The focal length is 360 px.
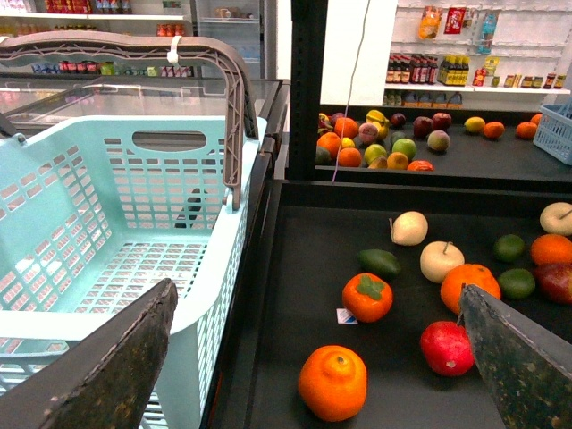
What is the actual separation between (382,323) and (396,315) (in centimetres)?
3.5

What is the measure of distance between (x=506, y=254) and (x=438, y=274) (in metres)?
0.202

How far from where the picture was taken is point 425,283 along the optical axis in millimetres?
713

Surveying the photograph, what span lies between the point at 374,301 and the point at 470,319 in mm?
527

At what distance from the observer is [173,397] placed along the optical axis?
0.252 metres

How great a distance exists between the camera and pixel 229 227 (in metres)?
0.261

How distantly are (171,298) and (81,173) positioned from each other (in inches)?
18.23

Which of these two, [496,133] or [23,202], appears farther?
[496,133]

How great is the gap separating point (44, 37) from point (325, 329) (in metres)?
0.536

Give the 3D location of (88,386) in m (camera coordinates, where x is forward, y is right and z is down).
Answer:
(0.063, -0.035, 0.030)

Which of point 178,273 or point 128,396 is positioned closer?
point 128,396

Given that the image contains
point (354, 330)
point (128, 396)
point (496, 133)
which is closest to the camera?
point (128, 396)

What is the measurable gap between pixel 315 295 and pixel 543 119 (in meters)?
1.339

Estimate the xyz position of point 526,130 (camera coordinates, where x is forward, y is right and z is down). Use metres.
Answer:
(1.529, 1.045, -0.379)

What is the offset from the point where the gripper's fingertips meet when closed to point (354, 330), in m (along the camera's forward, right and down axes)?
(0.507, 0.109, 0.170)

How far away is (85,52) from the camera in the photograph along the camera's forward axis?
0.896ft

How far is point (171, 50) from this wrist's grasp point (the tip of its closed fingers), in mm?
243

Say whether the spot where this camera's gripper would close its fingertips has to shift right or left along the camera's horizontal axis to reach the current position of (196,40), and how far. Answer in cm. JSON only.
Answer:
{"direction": "left", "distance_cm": 7.7}

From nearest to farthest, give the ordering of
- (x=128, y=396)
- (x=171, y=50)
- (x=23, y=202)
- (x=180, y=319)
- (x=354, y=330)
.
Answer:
1. (x=128, y=396)
2. (x=180, y=319)
3. (x=171, y=50)
4. (x=23, y=202)
5. (x=354, y=330)

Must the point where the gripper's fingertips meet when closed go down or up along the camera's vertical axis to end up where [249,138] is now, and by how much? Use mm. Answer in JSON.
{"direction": "up", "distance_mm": 103}

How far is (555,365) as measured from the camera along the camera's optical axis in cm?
7.0

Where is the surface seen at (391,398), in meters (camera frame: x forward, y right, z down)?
(0.504, 0.150, 0.256)

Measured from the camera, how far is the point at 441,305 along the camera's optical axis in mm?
664

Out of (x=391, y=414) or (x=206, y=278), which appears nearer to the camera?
(x=206, y=278)

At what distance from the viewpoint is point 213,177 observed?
515 millimetres

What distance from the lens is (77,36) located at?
279mm

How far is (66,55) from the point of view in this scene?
10.80 inches
